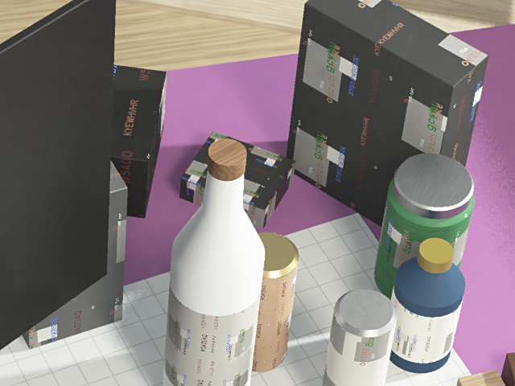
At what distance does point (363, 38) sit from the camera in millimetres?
1832

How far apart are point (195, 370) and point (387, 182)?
30.5 cm

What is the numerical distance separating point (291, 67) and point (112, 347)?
420 millimetres

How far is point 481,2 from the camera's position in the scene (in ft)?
10.396

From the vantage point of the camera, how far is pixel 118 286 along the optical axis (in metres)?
1.822

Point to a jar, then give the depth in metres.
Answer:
(423,212), 1.801 metres

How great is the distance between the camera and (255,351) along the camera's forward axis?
5.915 feet

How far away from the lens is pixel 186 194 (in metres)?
1.962

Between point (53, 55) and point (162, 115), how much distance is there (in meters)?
0.490

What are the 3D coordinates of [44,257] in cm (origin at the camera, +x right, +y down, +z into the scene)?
(-17.2, 5.2, 165.7)

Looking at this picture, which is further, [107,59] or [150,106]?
[150,106]

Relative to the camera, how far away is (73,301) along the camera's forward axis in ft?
5.931

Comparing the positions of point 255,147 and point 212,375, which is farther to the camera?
point 255,147

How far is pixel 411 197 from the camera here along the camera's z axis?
5.916 ft

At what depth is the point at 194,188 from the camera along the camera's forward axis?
1.952 meters

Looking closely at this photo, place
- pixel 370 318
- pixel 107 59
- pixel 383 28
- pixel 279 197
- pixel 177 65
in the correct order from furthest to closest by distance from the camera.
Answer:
pixel 177 65 > pixel 279 197 > pixel 383 28 > pixel 370 318 > pixel 107 59

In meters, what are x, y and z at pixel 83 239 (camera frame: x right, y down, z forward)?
(-0.143, 0.038, 1.688)

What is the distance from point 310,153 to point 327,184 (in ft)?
0.115
